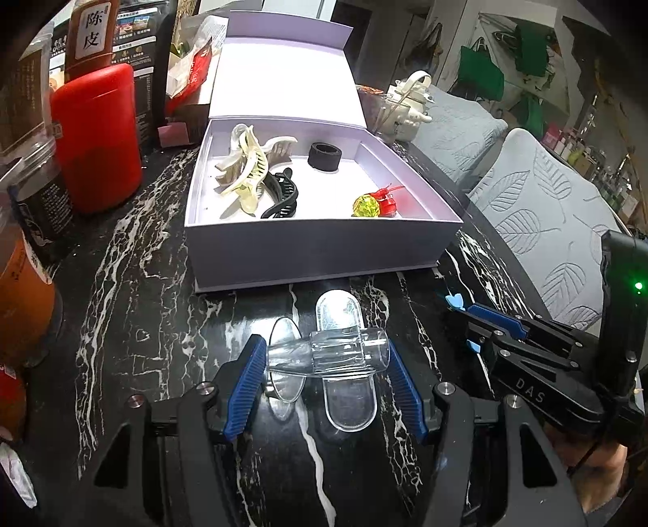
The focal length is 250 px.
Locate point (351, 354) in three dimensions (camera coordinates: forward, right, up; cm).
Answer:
(10.5, 1.3, -3.5)

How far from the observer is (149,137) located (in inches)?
9.93

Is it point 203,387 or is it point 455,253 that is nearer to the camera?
point 203,387

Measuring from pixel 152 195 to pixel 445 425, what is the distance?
304 mm

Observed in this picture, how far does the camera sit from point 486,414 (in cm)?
6.1

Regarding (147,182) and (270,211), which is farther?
(147,182)

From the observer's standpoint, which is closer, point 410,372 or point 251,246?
point 410,372

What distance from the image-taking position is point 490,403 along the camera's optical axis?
6.6cm

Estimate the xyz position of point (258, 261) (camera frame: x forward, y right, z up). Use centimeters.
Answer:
(15.7, -4.1, 0.8)

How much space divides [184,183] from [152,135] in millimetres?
134

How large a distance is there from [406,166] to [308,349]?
0.240 meters

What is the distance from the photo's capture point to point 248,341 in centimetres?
10.9

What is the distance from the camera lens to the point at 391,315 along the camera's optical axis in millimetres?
185

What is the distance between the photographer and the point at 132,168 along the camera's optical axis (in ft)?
0.632

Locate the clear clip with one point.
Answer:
[329,356]

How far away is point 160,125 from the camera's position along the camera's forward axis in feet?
0.843

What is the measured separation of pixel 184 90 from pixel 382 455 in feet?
1.463

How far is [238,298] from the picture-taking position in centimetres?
16.6
